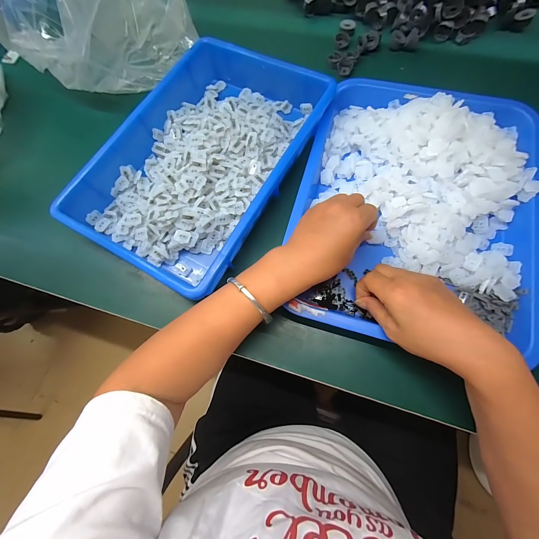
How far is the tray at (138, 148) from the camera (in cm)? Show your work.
Edges: (256, 53), (125, 260)
Real span ≈ 36.2 cm
Span in pixels = √((256 - 125)² + (260 - 53)²) = 245 px
Focal length ≈ 260 px
Depth = focal length · real span / span in pixels = 260 · 36.2 / 245 = 38.4 cm
